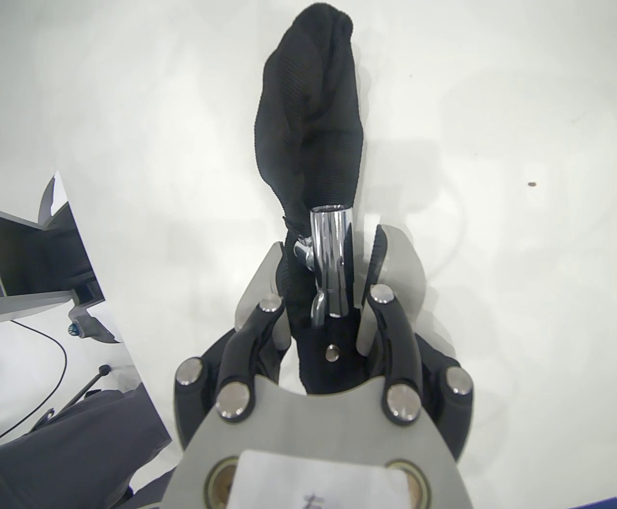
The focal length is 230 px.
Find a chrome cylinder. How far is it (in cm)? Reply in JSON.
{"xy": [330, 221], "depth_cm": 10.5}
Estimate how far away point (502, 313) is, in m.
0.12
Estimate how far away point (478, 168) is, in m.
0.12
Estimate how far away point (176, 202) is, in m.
0.16
